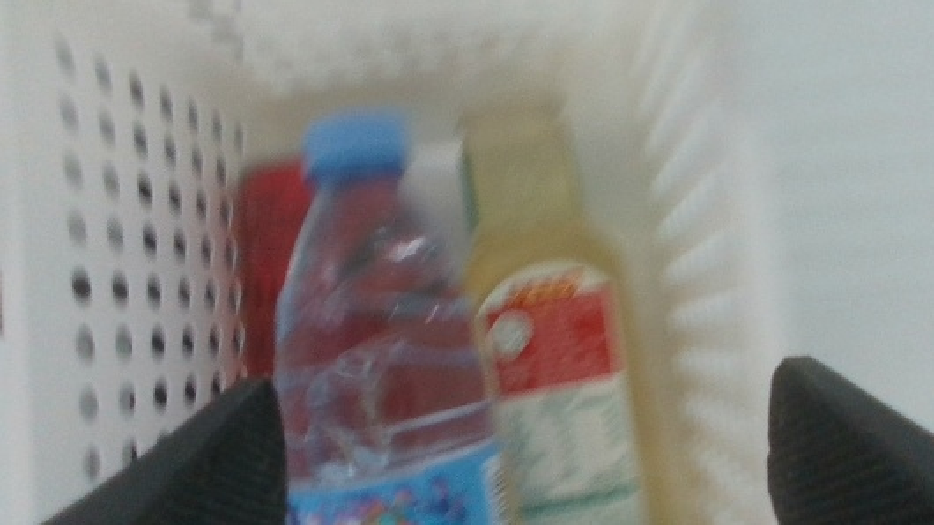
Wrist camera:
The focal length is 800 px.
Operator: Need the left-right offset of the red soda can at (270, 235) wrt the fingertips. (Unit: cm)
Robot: 8.8cm to the left or so.
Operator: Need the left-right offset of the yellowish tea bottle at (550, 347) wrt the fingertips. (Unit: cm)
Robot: 1.0cm to the right or so.
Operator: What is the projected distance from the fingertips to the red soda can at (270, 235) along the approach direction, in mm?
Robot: 166mm more.
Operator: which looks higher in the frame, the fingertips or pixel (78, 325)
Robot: In the frame, pixel (78, 325) appears higher than the fingertips.
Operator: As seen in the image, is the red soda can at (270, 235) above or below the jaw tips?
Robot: The red soda can at (270, 235) appears above the jaw tips in the image.
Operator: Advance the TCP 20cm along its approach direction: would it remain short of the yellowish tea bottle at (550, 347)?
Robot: no
